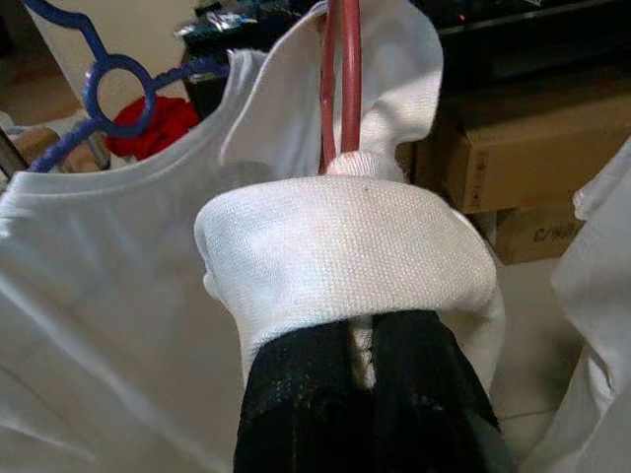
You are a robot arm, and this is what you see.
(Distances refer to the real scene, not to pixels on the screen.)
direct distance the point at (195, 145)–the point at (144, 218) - 5.3 cm.
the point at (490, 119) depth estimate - 90.5 cm.
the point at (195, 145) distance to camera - 23.8 cm.
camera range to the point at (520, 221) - 99.8 cm.
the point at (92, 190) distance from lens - 20.9 cm.
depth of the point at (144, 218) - 23.4 cm.
